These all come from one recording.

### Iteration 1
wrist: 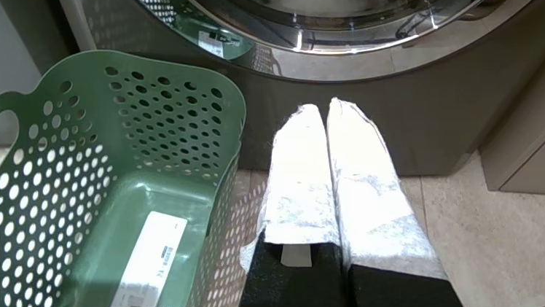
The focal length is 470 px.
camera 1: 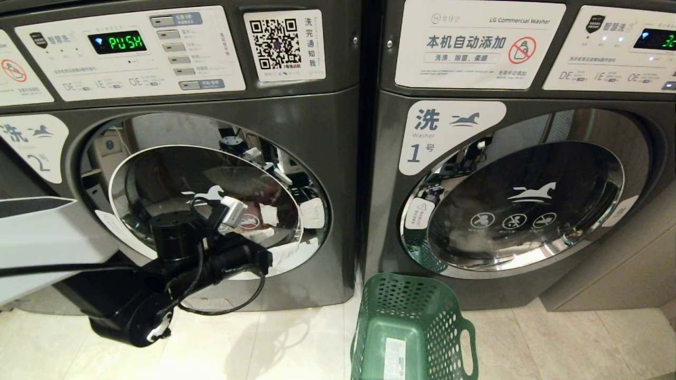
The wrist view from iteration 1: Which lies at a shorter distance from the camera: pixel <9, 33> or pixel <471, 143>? Pixel <9, 33>
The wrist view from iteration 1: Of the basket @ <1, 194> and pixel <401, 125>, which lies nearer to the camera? The basket @ <1, 194>

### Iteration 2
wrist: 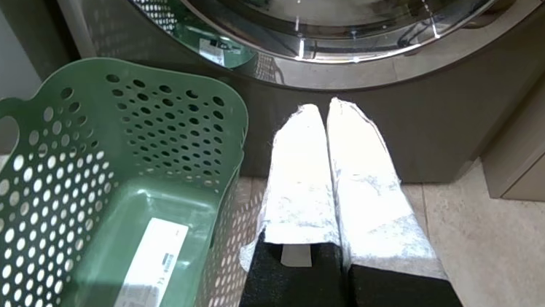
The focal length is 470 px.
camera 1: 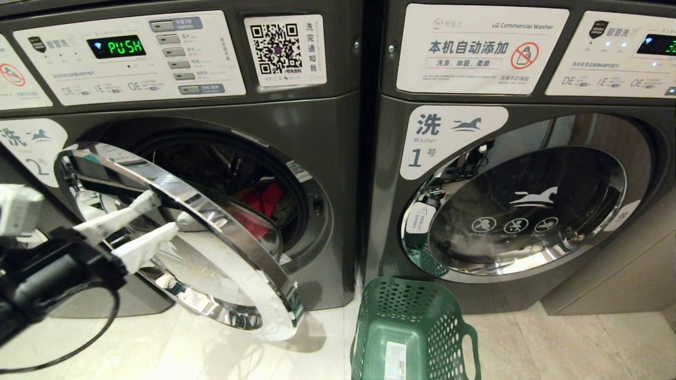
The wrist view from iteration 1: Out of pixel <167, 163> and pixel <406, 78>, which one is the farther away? Pixel <167, 163>
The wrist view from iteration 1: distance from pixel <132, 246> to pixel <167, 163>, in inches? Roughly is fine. 6 inches
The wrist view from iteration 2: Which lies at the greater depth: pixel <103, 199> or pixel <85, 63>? Pixel <103, 199>
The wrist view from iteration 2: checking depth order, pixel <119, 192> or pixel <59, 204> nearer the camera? Pixel <59, 204>
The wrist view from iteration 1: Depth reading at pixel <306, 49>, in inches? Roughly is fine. 23 inches
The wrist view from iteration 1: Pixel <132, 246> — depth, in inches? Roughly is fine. 32 inches
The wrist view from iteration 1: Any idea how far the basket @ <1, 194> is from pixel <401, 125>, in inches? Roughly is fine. 22 inches
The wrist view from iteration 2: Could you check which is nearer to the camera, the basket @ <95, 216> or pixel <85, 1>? Pixel <85, 1>
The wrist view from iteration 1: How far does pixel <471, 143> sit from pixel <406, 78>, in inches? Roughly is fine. 9 inches
